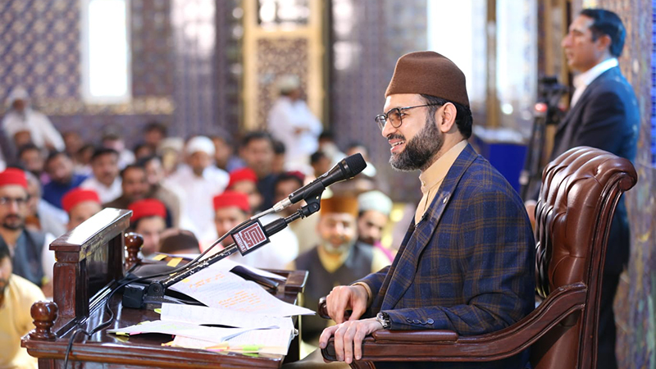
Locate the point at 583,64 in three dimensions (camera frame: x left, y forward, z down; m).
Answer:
(-1.02, 6.34, -0.48)

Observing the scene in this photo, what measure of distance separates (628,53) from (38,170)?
8399mm

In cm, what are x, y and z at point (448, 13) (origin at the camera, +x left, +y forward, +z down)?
(-133, 1755, -188)

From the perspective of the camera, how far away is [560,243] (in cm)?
366

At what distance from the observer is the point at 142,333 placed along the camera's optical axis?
133 inches

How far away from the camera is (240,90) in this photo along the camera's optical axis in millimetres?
20344

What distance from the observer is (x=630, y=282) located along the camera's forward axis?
21.0ft

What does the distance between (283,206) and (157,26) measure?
57.0ft

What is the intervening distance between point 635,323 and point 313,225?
431 centimetres

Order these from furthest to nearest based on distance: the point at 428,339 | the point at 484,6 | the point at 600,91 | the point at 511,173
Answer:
the point at 484,6
the point at 511,173
the point at 600,91
the point at 428,339

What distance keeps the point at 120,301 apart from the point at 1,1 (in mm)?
17469

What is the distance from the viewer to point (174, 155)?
1616cm

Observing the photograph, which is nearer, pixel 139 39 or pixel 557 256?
pixel 557 256

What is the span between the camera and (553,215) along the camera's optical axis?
384 centimetres

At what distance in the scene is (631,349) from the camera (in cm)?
622

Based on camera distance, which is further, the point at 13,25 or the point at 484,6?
the point at 13,25

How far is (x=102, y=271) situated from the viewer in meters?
3.91

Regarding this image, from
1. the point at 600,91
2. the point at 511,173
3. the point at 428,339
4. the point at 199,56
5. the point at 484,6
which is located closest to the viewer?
the point at 428,339

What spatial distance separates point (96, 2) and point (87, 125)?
5.32ft

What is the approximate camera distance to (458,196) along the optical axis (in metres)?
3.60

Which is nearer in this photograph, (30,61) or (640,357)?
(640,357)

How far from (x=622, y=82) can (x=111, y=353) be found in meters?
3.27

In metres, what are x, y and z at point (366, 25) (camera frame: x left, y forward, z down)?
(-0.46, 18.86, -1.88)
